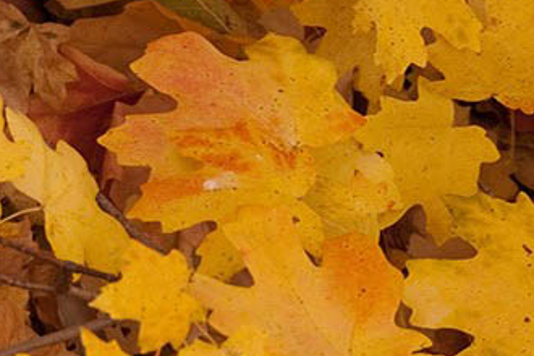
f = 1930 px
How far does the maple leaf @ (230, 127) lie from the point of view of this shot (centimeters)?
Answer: It's roughly 58.6 centimeters from the lens.
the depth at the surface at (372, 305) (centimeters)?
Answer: About 56.6 centimeters from the camera.
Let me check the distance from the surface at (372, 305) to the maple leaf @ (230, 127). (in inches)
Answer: Close to 2.8 inches.
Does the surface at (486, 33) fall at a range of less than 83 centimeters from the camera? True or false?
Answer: true
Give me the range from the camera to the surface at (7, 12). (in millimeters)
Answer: Depth: 701 millimeters.
